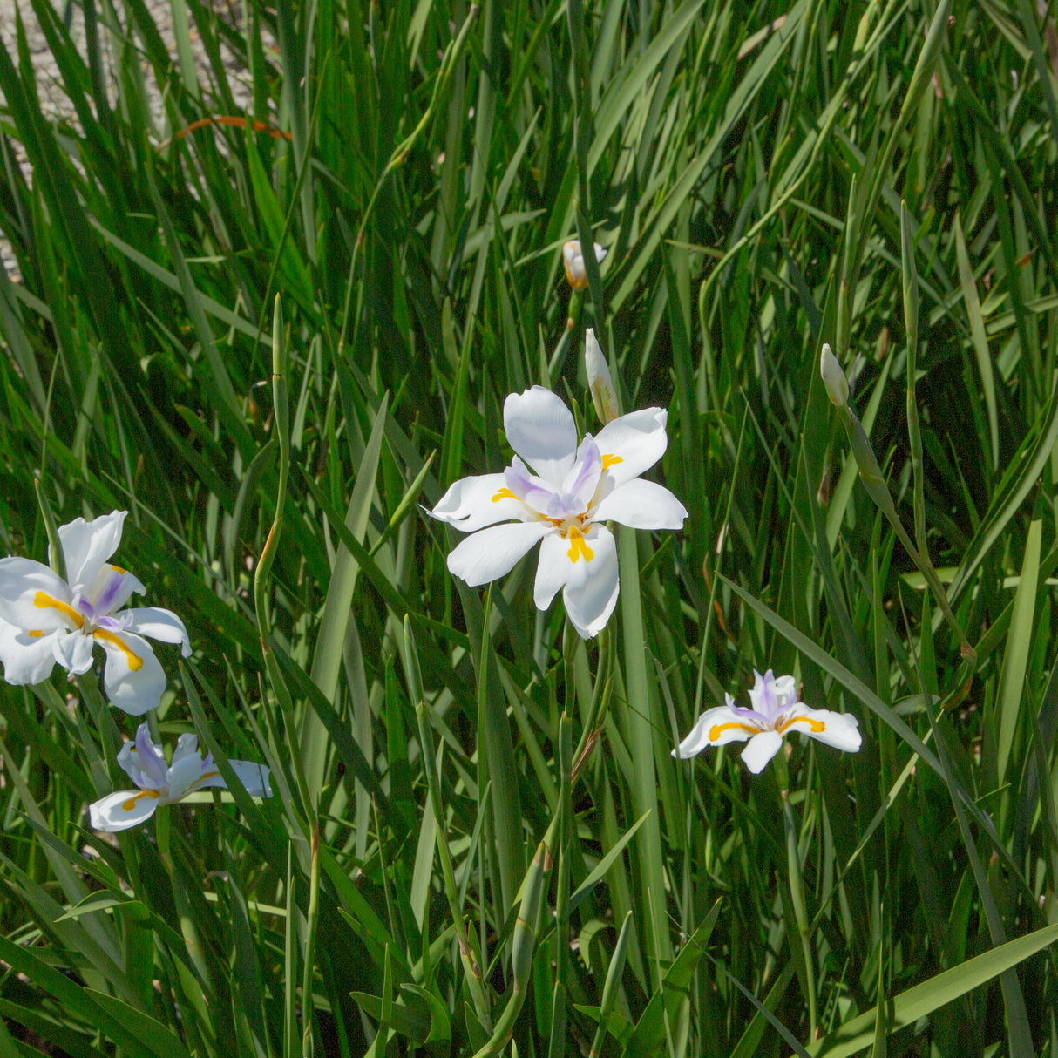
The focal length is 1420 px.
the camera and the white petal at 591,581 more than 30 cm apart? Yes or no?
yes
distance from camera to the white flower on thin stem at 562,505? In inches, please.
16.7 in
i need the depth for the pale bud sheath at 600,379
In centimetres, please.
43.5 cm
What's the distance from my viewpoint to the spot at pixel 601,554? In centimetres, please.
39.9 cm
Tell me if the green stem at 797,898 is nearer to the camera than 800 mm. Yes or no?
yes
